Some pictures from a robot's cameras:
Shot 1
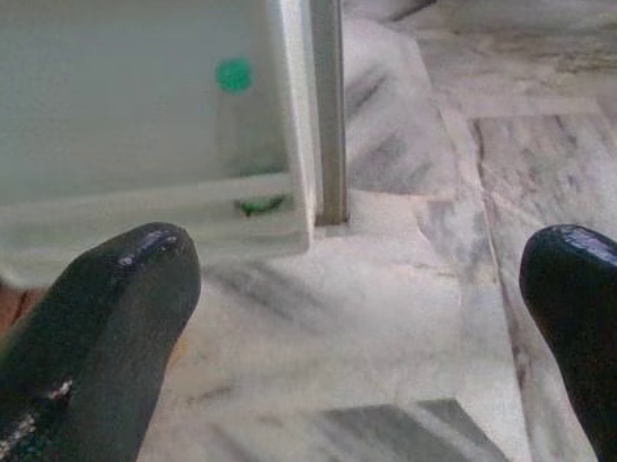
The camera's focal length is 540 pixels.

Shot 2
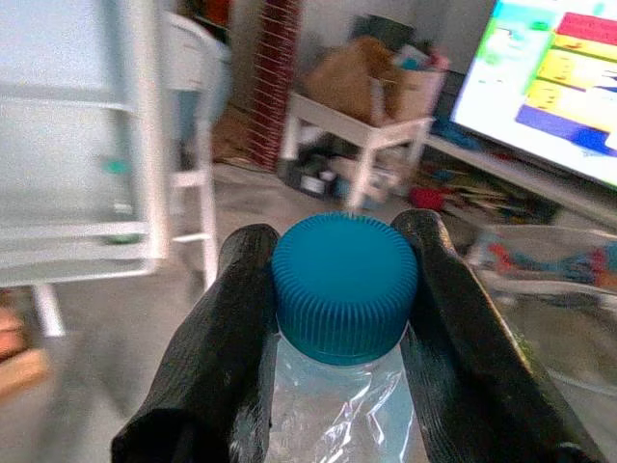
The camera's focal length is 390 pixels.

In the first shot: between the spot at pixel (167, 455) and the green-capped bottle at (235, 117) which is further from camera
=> The spot at pixel (167, 455) lies farther out.
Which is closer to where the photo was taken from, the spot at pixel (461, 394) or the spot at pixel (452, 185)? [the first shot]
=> It's the spot at pixel (461, 394).
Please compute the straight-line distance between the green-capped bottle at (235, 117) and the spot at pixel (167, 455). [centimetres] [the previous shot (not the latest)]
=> roughly 51.2 cm
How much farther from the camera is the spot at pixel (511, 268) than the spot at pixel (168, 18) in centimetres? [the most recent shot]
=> I'd say 57.6 cm.
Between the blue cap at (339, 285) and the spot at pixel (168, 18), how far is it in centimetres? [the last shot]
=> I'd say 67.1 cm.
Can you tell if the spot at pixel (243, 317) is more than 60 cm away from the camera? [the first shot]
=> Yes.
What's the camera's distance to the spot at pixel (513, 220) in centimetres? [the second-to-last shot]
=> That's 97.8 cm.
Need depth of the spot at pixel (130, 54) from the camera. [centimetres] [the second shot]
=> The depth is 55.8 cm.
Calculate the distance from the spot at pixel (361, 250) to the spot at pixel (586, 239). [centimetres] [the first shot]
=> About 87.3 cm apart.
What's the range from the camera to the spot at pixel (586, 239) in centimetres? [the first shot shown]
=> The spot at pixel (586, 239) sits about 8.8 cm away.
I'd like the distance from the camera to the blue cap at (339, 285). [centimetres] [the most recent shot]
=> Approximately 7.5 cm.
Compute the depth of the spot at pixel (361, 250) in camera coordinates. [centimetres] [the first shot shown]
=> Looks like 95.9 cm.
